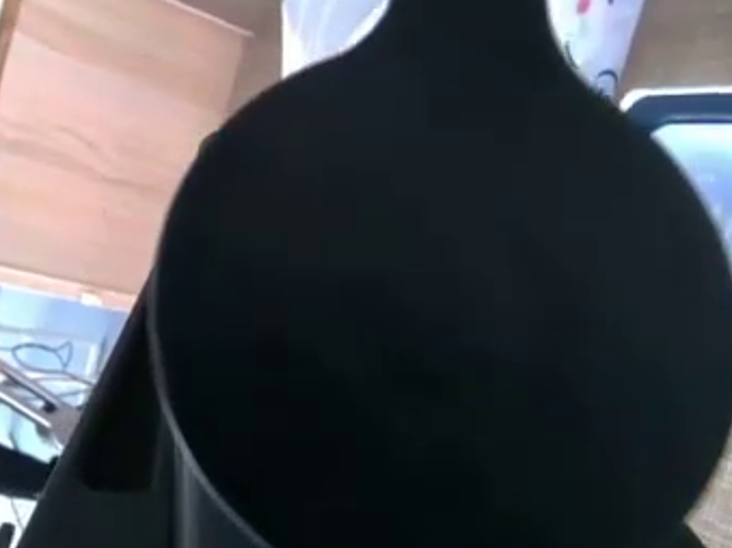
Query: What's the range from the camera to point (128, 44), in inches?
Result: 28.3in
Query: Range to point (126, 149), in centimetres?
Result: 74.4cm
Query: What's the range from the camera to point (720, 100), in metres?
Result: 0.301m
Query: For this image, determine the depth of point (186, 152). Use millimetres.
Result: 782mm
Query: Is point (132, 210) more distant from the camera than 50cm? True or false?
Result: True
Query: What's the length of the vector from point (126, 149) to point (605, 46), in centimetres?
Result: 52.2cm
